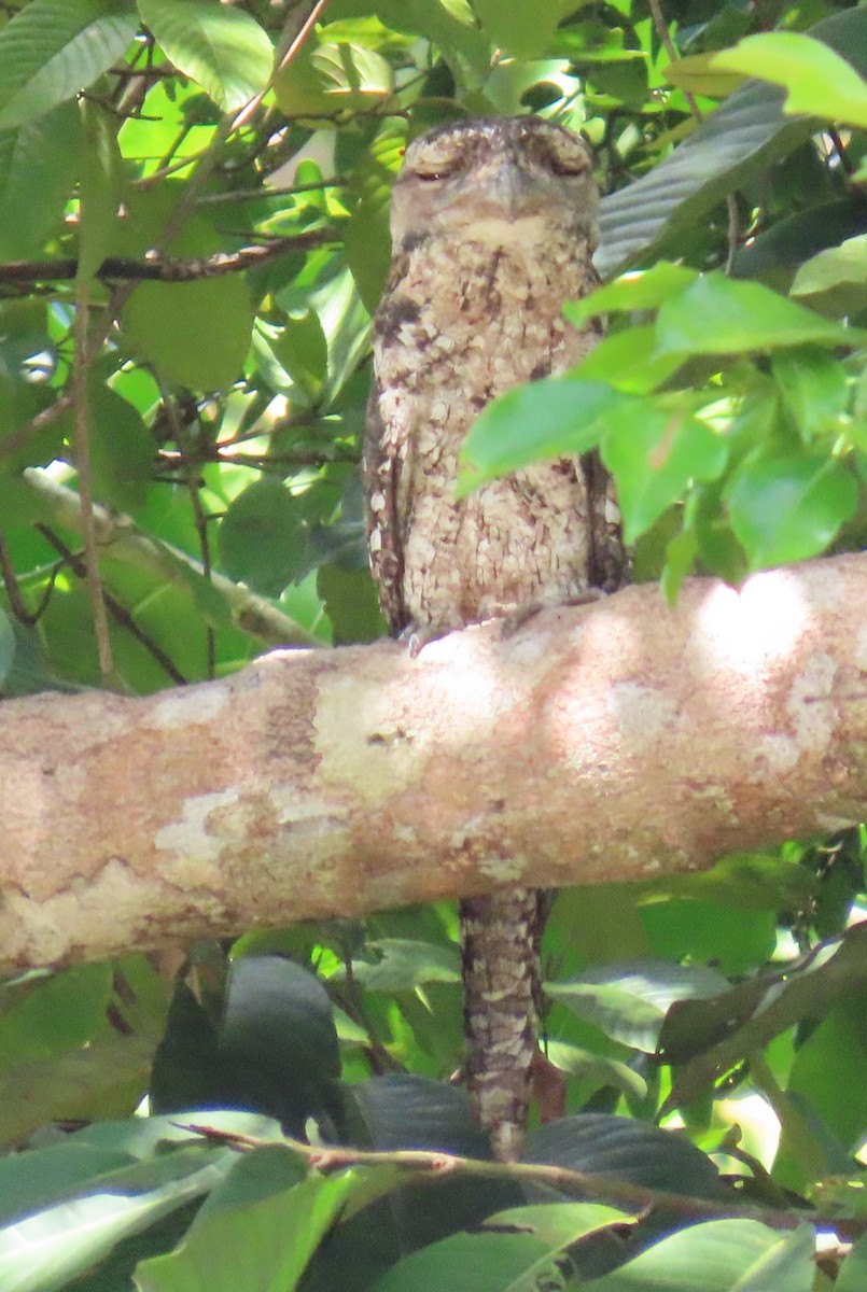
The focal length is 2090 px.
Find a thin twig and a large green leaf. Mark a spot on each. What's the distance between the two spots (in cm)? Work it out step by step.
Thin twig: at (86, 483), depth ≈ 112.1 cm
Large green leaf: at (625, 1154), depth ≈ 98.3 cm
Offset in the image plane ≈ 42.6 cm
Depth offset = 112.1 − 98.3 = 13.8 cm
Straight-line distance = √(offset in the image plane² + depth offset²) = √(42.6² + 13.8²) = 44.8 cm
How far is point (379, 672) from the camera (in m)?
0.947
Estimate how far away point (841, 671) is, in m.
0.859
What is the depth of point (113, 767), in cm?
94.5
